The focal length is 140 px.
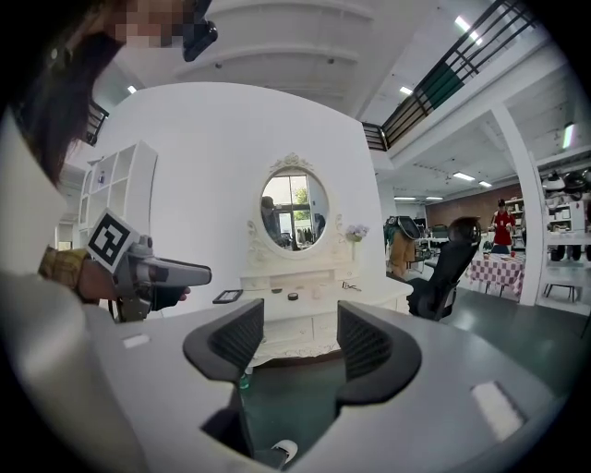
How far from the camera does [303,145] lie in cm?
92.7

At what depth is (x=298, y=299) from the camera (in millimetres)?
591

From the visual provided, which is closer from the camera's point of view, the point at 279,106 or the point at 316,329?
the point at 316,329

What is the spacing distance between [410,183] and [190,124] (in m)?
5.203

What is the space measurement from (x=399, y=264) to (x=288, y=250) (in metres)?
1.827

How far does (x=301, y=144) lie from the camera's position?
926 mm

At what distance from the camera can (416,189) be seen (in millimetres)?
3848

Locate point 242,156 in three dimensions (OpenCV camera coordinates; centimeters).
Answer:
(-40.1, -54.5, 88.3)

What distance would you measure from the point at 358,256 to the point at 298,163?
0.757m

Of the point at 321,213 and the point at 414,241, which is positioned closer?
the point at 321,213

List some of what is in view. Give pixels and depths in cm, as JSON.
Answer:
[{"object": "tin", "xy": [293, 297], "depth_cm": 59.1}]

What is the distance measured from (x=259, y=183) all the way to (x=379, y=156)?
9.614 feet

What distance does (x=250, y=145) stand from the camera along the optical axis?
88.9 centimetres

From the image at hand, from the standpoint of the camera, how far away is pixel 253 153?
889 mm

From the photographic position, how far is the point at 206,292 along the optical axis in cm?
83.9

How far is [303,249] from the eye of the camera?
905 mm

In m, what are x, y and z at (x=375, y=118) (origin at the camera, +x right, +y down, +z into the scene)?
(2.055, -3.054, 2.814)

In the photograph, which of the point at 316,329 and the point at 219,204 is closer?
the point at 316,329
